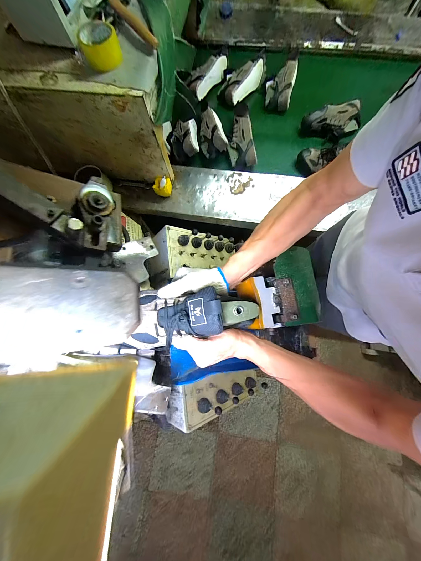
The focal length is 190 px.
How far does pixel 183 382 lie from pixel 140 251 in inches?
13.28

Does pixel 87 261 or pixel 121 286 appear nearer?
pixel 121 286

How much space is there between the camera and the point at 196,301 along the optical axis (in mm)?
306

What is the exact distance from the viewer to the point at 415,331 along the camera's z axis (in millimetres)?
222

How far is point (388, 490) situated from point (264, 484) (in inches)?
31.54

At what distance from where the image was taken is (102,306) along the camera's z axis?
0.116 meters

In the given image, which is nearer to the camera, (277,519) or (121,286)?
(121,286)

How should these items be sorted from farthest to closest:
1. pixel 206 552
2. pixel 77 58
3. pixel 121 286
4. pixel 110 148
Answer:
1. pixel 206 552
2. pixel 110 148
3. pixel 77 58
4. pixel 121 286

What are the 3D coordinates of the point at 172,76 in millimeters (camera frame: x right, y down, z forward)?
(-126, -669, 635)

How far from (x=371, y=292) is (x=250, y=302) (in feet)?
0.613

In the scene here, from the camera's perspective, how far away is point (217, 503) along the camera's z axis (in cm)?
119.5

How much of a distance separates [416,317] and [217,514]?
169.8 cm

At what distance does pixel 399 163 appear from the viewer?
20.1 centimetres

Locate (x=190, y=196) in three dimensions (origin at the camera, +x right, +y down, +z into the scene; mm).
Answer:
(-87, -357, 825)

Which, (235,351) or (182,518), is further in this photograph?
(182,518)

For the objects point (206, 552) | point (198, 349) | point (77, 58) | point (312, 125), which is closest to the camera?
point (198, 349)

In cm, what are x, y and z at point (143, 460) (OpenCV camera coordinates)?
(-42.2, 114.2, 122.8)

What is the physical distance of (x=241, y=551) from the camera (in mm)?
1133

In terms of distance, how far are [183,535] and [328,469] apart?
0.974 m

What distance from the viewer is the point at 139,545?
1.147 m

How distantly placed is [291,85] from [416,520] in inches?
99.29

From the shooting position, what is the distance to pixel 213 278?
36.2 centimetres

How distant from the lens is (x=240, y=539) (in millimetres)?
1150
